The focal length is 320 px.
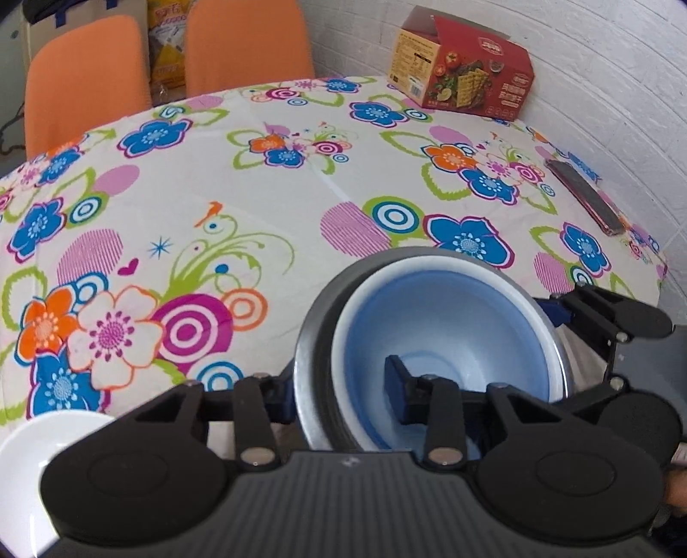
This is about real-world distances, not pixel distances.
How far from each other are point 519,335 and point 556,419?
8.8 cm

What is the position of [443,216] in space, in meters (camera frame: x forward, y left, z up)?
(0.269, -0.077, 0.061)

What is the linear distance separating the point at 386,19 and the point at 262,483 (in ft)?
3.15

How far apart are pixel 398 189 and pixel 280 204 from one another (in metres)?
0.11

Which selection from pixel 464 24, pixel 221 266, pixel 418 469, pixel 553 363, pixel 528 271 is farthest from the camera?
pixel 464 24

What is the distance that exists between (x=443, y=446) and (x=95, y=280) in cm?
22.9

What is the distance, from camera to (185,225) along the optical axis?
21.1 cm

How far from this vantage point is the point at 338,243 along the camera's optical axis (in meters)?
0.23

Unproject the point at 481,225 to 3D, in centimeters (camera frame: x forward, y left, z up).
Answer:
(27.3, -11.6, 5.5)

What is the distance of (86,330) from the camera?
0.480 ft

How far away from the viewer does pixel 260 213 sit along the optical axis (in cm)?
23.1

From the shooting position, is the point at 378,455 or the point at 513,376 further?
the point at 513,376

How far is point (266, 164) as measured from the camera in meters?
0.27

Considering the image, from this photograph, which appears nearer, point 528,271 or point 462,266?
point 462,266

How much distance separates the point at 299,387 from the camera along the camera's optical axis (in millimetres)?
110

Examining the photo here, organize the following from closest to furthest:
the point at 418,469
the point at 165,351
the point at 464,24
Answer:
the point at 418,469
the point at 165,351
the point at 464,24

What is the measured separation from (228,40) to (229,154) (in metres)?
0.64

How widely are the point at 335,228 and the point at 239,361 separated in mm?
120

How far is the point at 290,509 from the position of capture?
45 millimetres

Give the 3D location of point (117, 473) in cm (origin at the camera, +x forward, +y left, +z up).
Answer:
(4.3, 4.8, -3.8)

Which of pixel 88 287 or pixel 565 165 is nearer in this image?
pixel 88 287

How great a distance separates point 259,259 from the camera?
205 mm

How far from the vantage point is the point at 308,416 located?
0.10 meters
